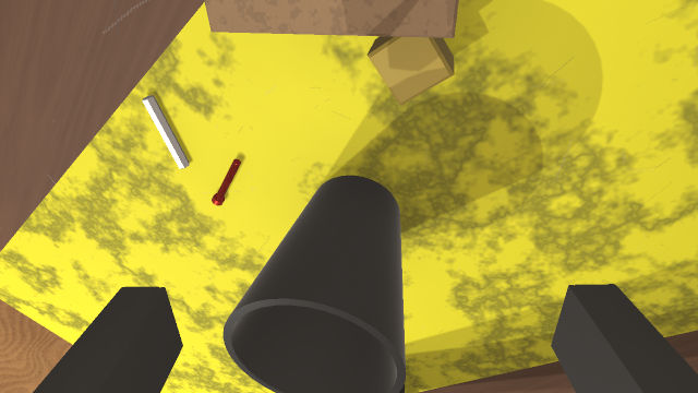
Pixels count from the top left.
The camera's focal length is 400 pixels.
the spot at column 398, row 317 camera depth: 5 in
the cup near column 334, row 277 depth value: 5 in
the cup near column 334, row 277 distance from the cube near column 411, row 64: 3 in
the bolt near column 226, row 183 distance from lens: 8 in
